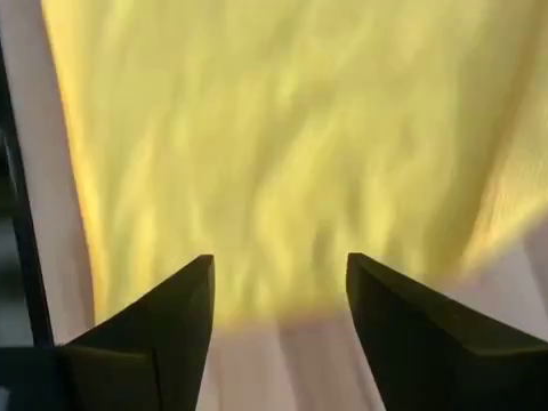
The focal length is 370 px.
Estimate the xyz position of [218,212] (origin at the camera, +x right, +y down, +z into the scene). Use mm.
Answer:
(-35, 5, 229)

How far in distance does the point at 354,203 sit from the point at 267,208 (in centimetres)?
5.0

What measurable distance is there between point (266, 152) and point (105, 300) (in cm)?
15.6

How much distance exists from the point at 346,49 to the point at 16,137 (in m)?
0.262

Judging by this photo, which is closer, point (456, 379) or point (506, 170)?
point (456, 379)

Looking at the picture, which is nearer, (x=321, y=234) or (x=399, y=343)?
(x=399, y=343)

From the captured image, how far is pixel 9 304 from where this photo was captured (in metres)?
0.284

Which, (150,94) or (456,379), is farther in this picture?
(150,94)

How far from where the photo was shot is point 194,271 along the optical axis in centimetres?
8.9

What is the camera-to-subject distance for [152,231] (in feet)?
0.800

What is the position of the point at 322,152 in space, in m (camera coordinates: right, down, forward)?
(0.027, -0.030, 0.209)

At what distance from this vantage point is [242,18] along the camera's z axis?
226 millimetres

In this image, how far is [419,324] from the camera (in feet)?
0.232

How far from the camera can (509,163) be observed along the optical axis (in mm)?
182

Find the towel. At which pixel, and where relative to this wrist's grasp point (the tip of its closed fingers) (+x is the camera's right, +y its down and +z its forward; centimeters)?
(277,171), offset (-0.1, -3.9, 10.8)

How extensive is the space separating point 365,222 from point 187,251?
0.366ft

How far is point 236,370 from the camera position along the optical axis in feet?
0.732

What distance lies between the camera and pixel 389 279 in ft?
0.288
